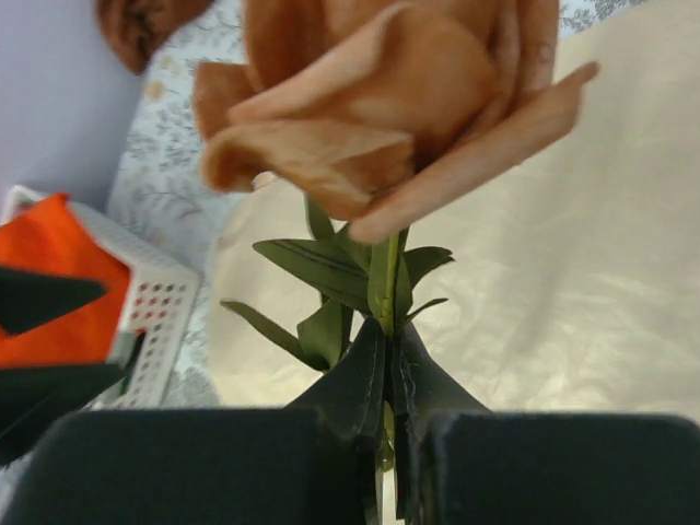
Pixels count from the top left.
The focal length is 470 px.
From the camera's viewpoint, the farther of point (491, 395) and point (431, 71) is point (491, 395).
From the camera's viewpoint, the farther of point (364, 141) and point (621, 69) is point (621, 69).
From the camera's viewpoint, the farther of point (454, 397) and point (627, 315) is point (627, 315).
